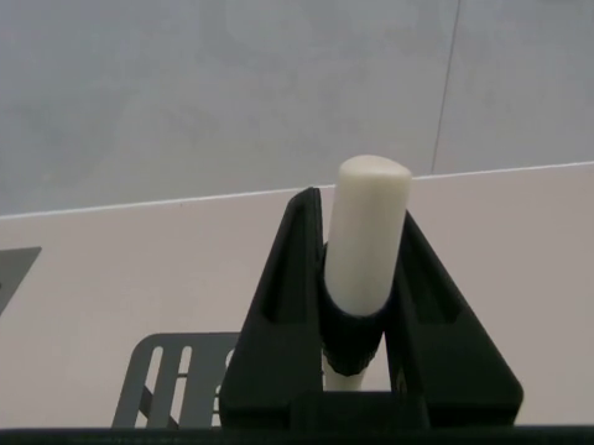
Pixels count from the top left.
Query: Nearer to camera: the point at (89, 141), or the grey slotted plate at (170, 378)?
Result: The grey slotted plate at (170, 378)
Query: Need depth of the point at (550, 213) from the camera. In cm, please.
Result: About 52.1 centimeters
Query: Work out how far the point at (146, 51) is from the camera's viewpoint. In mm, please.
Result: About 466 millimeters
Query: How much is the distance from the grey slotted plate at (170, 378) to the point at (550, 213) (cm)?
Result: About 50.7 centimeters
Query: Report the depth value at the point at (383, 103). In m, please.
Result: About 0.520 meters
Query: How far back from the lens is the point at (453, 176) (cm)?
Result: About 59.9 centimeters
